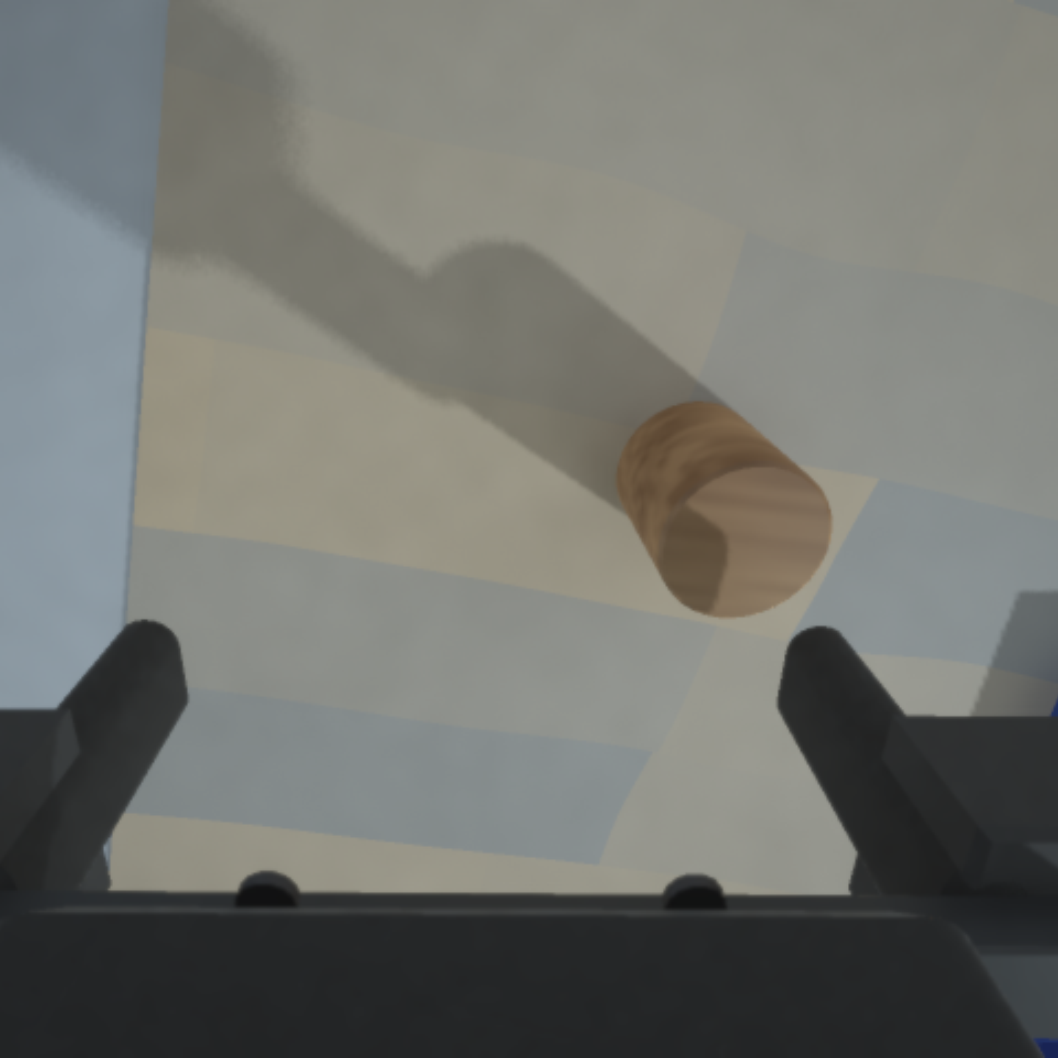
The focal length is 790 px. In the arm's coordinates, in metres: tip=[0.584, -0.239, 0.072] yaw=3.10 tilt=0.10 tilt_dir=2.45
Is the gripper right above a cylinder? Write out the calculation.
Cylinder: pixel (721, 510)
Where the gripper would land: (469, 551)
Offset right in the picture ~ 0.034 m
Offset up in the picture ~ 0.021 m
Picture right, in the arm's axes = (cos(yaw), sin(yaw)) = (cos(3.10), sin(3.10)) = (-0.999, 0.042)
Picture up, in the arm's axes = (-sin(yaw), cos(yaw)) = (-0.042, -0.999)
Move = offset right * picture right + offset up * picture up = 0.034 * (-0.999, 0.042) + 0.021 * (-0.042, -0.999) = (-0.035, -0.020) m
New position = tip + move = (0.584, -0.239) + (-0.035, -0.020) = (0.549, -0.259) m
Distance to move = sqrt((-0.035)**2 + (-0.020)**2) = 0.040 m
Lined up (within 0.02 m)? 0.040 >= 0.02, so no
